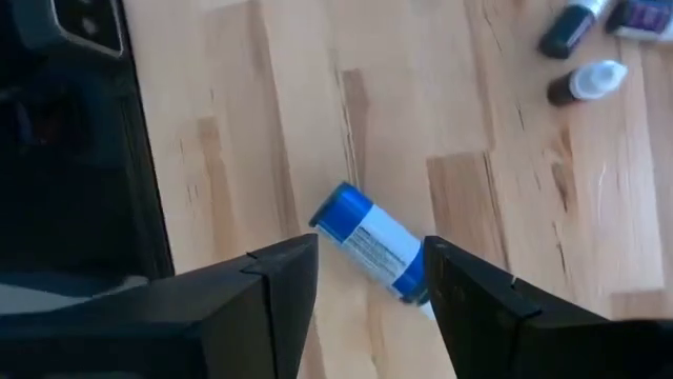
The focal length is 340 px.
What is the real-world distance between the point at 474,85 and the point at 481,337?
0.177m

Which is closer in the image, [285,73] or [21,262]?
[285,73]

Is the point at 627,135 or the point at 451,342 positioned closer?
the point at 451,342

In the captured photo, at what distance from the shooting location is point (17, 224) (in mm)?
254

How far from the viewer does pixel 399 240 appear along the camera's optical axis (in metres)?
0.185

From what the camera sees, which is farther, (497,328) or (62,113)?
(62,113)

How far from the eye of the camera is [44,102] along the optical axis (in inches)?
9.37

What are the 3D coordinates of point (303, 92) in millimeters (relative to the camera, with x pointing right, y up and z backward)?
(-26, 64, -221)

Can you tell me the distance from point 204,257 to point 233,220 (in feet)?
0.110

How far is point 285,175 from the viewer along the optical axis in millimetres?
227

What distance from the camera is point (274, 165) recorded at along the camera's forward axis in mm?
227

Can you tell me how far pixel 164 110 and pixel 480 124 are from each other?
0.681 feet

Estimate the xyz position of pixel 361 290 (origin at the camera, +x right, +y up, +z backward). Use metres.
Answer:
(0.012, -0.067, -0.231)

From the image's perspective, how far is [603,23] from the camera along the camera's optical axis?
200 millimetres

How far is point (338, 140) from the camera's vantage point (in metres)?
0.222

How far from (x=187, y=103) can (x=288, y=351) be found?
20.5 cm

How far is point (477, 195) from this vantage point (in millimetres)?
216

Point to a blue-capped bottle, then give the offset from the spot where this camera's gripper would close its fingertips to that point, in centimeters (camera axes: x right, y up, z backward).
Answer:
(372, 247), offset (0.5, -1.2, -7.4)
